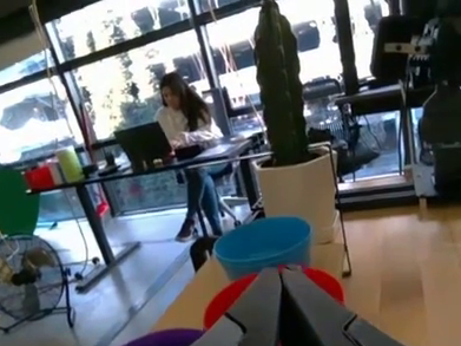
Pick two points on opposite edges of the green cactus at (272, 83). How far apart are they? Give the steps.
Real size ≈ 6.1 cm
Edges: (259, 85), (298, 80)
Size in pixels = sqrt((298 - 259)^2 + (85 - 80)^2) = 39 px
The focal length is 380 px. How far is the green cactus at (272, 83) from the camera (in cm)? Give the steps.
Depth = focal length * real size / size in pixels = 380 * 6.1 / 39 = 59.4 cm
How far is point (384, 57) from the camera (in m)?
0.429
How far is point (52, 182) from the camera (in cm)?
249.9
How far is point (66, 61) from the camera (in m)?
3.731
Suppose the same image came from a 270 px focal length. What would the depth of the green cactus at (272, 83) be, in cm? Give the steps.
Depth = focal length * real size / size in pixels = 270 * 6.1 / 39 = 42.2 cm
